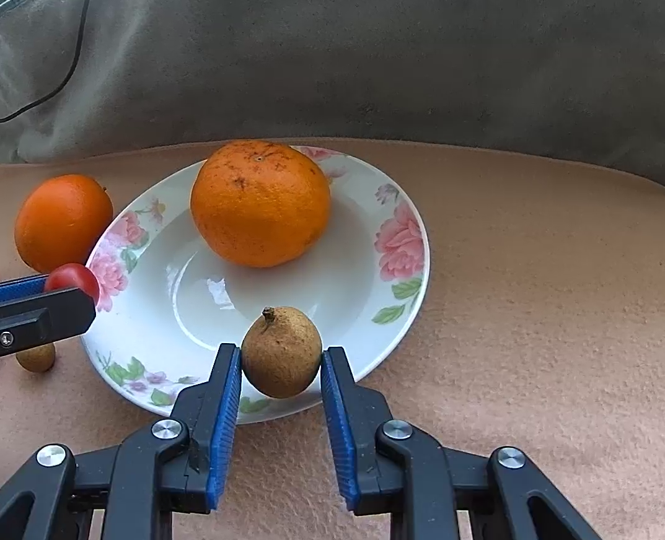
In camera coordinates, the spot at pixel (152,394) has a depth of 13.3 cm.
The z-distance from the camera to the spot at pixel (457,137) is 24.9 cm.
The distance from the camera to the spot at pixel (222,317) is 18.6 cm.
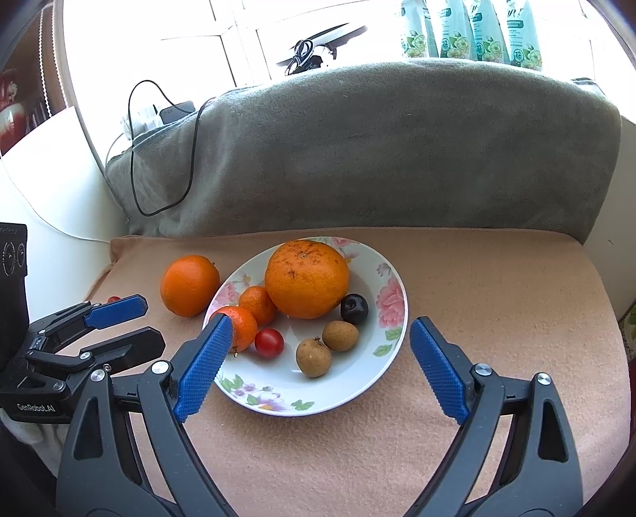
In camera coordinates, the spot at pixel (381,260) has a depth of 21.3 cm.
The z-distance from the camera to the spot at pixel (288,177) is 24.4 cm.
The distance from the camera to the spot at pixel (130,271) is 37.2 cm.
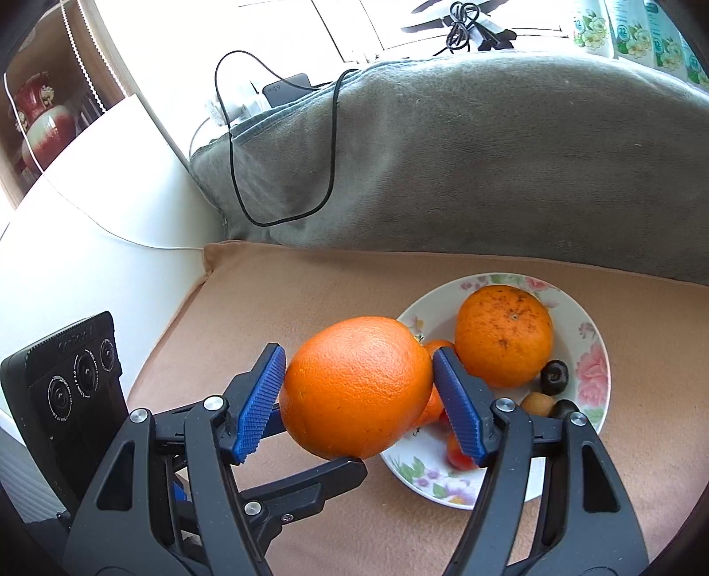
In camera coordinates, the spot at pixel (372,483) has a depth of 16.3 cm.
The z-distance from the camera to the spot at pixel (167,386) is 32.1 cm.
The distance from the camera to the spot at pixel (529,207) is 17.2 cm.
